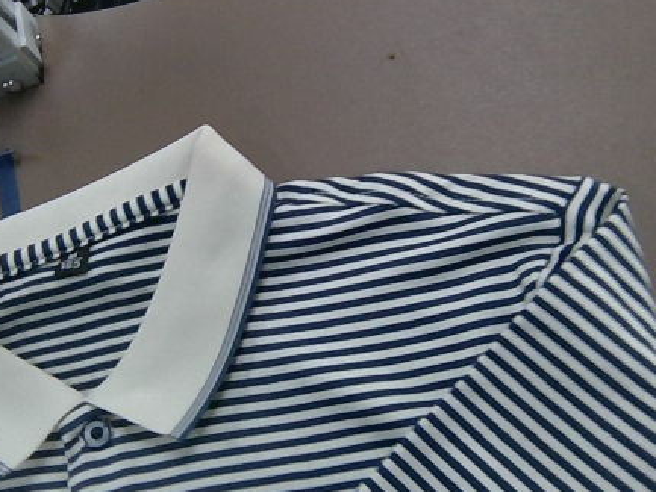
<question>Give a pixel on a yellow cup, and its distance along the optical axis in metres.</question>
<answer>There isn't a yellow cup in this view.</answer>
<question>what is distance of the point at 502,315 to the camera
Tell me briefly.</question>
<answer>The point at 502,315 sits 0.260 metres from the camera.</answer>
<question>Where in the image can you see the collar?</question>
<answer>65,335</answer>
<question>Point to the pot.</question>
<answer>No pot in view, so I can't say.</answer>
